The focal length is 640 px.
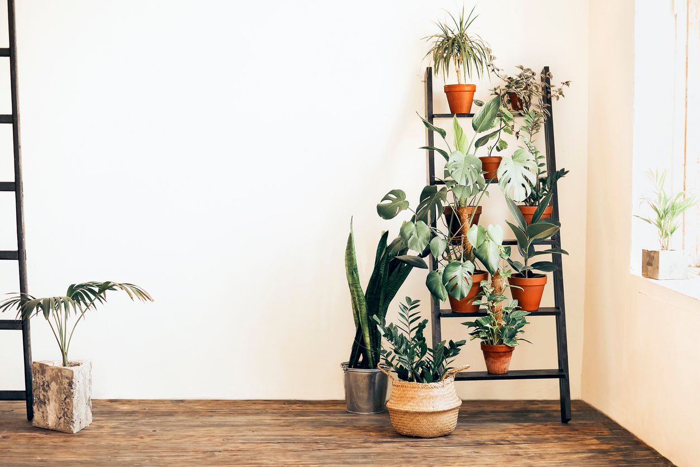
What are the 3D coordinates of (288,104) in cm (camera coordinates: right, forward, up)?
(-34, 357, 72)

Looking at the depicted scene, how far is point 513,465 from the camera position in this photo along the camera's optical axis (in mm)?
2676

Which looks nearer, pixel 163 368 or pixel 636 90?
pixel 636 90

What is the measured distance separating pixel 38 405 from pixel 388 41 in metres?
2.60

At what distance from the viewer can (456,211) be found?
10.8 ft

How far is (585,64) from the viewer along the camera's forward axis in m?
3.58

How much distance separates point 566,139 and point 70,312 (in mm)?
2960

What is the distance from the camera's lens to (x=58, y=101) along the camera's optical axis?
355 centimetres

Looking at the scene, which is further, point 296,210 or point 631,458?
point 296,210

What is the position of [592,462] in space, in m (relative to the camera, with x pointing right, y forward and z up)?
(1.02, 2.71, -0.97)

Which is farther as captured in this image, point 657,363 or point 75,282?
point 75,282

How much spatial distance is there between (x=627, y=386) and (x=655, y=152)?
114 centimetres

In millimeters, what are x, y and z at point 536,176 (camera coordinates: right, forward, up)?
(929, 3203, 285)

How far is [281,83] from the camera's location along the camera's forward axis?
357 cm

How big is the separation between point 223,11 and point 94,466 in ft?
7.81

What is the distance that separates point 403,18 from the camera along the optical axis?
3549 millimetres

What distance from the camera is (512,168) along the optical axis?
305cm

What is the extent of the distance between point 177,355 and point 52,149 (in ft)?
4.40

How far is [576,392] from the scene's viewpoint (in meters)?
3.64

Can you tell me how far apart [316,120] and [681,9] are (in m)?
1.88

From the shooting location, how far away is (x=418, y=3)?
3.55 m
